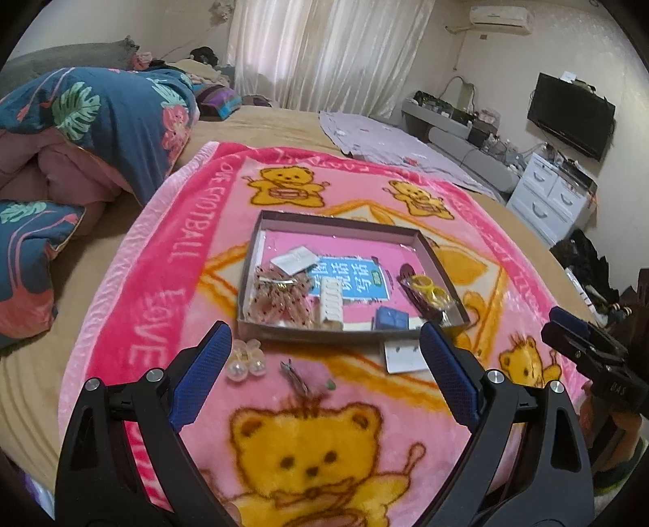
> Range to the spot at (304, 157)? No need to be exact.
28 in
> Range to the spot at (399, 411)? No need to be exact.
9 in
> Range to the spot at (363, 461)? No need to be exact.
7 in
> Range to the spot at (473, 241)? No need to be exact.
22 in
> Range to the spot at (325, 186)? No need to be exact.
24 in
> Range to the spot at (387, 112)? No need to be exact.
101 in
